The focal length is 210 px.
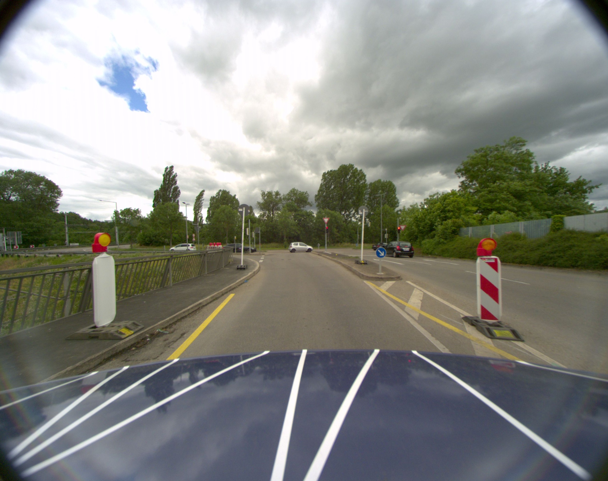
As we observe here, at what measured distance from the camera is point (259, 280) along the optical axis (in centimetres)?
904

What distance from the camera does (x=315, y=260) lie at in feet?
45.8

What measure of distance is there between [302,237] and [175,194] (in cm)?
5119

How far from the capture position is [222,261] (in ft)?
36.9

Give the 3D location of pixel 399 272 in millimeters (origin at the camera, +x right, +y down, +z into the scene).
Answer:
(4023, 1248, 9068)

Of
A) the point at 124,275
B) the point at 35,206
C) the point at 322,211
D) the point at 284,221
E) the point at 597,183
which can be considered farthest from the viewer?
the point at 35,206

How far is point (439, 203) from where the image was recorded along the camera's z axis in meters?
22.0

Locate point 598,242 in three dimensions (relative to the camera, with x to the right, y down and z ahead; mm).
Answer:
(12405, 2, 9016)

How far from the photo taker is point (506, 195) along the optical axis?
870 inches

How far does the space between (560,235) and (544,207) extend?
60.8 ft

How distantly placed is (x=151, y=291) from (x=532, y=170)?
133 ft

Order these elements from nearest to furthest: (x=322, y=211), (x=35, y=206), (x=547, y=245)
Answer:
(x=547, y=245) < (x=322, y=211) < (x=35, y=206)

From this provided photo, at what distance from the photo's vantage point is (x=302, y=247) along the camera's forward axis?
3075 centimetres

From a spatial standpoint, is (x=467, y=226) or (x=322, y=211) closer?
(x=467, y=226)

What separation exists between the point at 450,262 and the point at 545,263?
3.88 meters

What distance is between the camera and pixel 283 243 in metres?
55.9

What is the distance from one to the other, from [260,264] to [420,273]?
10.6 meters

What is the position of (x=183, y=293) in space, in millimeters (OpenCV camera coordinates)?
(-3496, 1460, 6117)

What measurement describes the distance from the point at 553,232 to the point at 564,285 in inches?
289

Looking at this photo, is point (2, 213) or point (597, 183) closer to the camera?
point (597, 183)

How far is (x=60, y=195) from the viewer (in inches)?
2970

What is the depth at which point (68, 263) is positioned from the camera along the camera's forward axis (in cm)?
2132

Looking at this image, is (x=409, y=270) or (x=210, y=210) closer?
(x=409, y=270)
